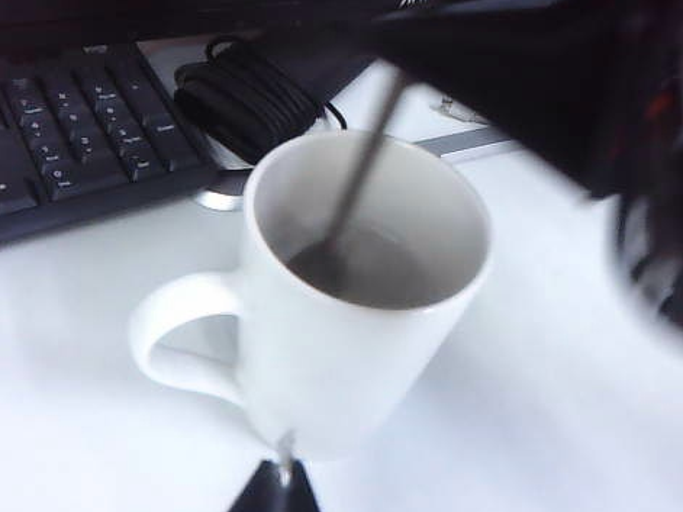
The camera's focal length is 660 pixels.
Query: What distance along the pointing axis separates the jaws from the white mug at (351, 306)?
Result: approximately 3.3in
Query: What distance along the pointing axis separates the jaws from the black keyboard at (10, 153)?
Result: approximately 9.3in
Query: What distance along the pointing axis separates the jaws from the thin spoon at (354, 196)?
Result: approximately 6.3in
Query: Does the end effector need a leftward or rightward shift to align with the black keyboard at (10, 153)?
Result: left
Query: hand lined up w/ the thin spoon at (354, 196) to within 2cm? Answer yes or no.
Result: no
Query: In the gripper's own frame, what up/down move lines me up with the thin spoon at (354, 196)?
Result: down 1.4in
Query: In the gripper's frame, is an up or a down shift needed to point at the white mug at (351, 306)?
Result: down
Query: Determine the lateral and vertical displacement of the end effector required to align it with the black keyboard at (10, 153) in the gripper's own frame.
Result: left 6.3in; down 2.0in
